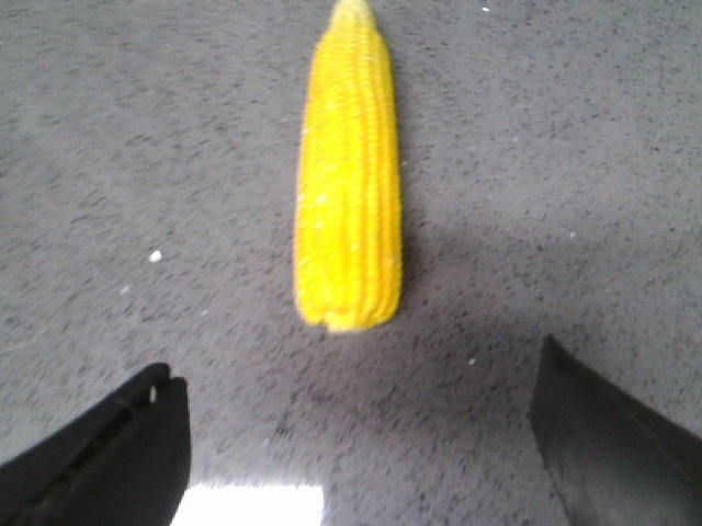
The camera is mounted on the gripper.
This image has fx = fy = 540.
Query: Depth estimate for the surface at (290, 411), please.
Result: Around 26.8 centimeters.
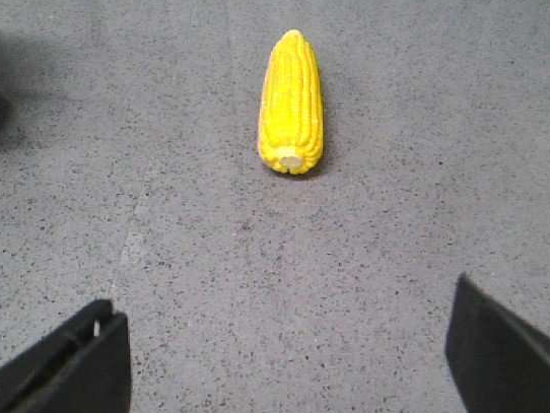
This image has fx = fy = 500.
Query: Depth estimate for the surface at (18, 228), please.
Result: Around 36.2 centimeters.
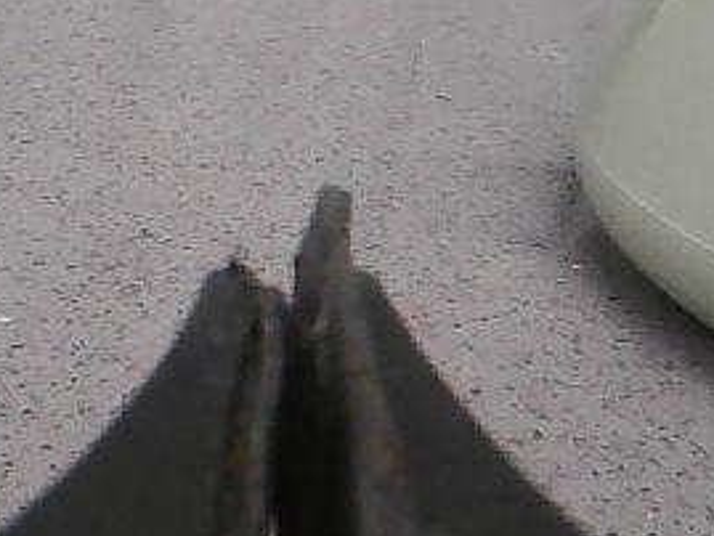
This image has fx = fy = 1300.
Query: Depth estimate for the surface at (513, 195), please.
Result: Around 45.2 centimeters.
